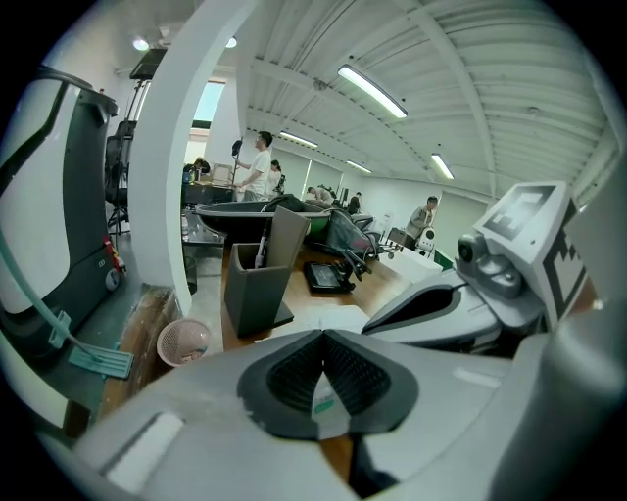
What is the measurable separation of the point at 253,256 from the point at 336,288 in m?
0.19

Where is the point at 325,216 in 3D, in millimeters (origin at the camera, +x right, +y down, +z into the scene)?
(26, -121, 465)

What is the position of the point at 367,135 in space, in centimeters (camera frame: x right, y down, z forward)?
(120.4, -287.4, 290.1)

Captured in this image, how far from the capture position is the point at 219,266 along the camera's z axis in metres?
1.48

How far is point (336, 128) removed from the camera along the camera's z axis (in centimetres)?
302.3

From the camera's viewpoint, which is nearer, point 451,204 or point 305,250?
point 305,250

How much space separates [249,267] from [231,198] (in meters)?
1.17

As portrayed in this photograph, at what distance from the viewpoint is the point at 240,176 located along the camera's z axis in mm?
4262

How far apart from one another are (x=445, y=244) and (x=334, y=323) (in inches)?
196.22

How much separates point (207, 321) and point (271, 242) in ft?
3.53

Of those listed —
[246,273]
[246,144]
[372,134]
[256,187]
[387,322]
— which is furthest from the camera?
[246,144]

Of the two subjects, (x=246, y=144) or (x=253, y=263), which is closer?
(x=253, y=263)

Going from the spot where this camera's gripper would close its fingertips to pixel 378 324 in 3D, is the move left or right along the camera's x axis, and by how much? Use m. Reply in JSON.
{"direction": "right", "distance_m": 0.047}

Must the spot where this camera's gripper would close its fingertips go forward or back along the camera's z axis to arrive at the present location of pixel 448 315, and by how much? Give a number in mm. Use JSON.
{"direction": "back", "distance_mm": 33}

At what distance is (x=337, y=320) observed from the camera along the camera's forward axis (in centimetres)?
24.2

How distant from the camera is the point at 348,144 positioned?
370.5cm

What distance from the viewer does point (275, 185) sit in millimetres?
2927

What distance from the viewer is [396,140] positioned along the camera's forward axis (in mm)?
2505

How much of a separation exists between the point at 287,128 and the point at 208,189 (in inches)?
155.75

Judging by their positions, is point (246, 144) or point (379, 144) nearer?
point (379, 144)

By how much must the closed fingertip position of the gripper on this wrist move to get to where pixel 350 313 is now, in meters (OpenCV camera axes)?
(0.054, 0.059, 0.158)

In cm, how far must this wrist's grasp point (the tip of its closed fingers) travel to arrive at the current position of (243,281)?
9.9

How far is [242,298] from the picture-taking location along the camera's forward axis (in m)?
0.15

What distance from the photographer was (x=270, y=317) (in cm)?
18.4

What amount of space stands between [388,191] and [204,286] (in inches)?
229.27

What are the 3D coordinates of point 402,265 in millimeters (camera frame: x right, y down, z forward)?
(1183, 156, 1917)

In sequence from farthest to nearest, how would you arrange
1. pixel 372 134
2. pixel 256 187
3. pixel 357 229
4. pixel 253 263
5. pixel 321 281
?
pixel 372 134
pixel 256 187
pixel 357 229
pixel 321 281
pixel 253 263
